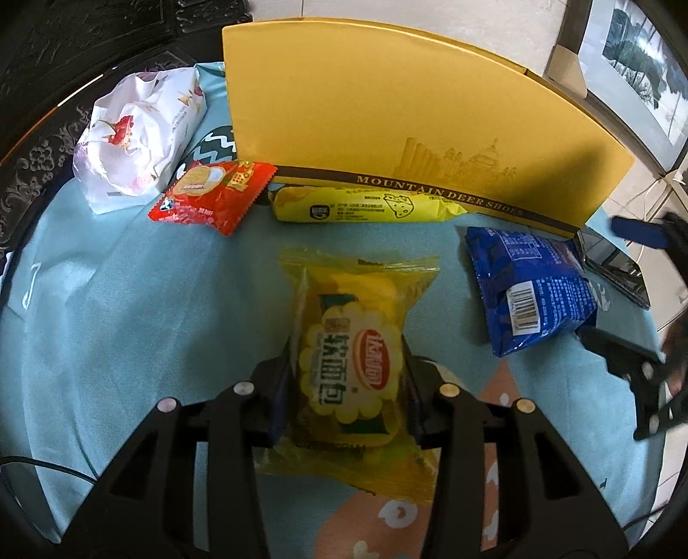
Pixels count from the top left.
If the arm reached for the image centre instead of the red biscuit packet at (213,194), which way would it need to shift to reach the red biscuit packet at (213,194), right or left? Left
Imagine arms parked at each side of the frame. Which arm, left or right, would need to stretch less to reach the red biscuit packet at (213,194)? Left
Suppose you skip the white flowered packet at (138,129) except when it is nearer the camera than the yellow bread packet at (357,344). Do you skip the white flowered packet at (138,129)? Yes
